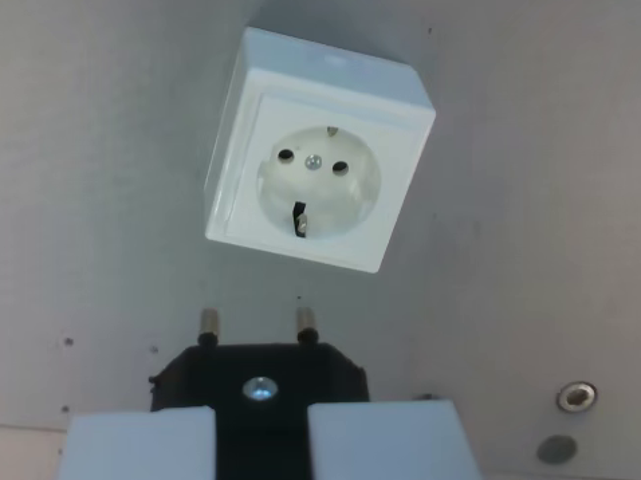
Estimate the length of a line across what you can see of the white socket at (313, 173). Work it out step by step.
True span ≈ 7.2 cm
Opposite edges: (293, 255), (344, 51)
Span in pixels = √((344 - 293)² + (255 - 51)²) = 210 px
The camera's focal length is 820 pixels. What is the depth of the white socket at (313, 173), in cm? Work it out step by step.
Depth = focal length · true span / span in pixels = 820 · 7.2 / 210 = 28.1 cm
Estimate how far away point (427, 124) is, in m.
0.25
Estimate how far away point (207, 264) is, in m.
0.33
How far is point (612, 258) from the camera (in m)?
0.33
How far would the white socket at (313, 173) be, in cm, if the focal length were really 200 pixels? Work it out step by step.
Depth = focal length · true span / span in pixels = 200 · 7.2 / 210 = 6.9 cm
